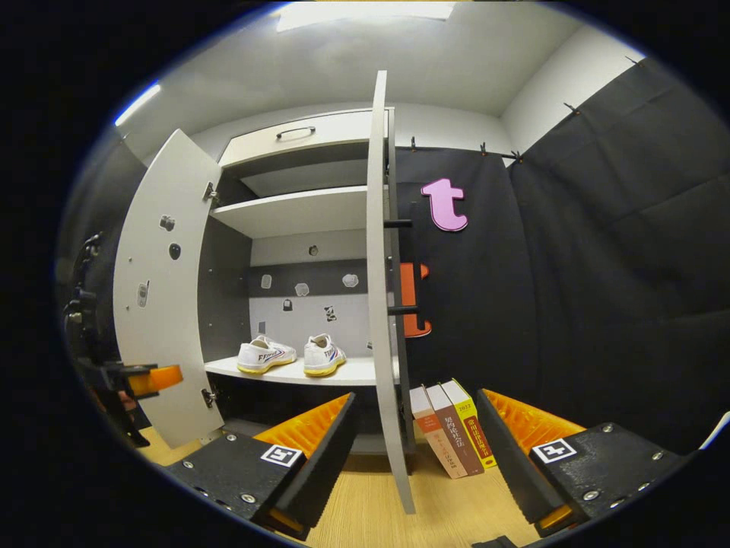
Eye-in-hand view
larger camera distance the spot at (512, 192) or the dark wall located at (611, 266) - the spot at (512, 192)
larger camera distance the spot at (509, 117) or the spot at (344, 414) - the spot at (509, 117)
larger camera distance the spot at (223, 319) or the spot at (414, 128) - the spot at (414, 128)
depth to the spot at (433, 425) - 387 millimetres
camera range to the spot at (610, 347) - 412 millimetres
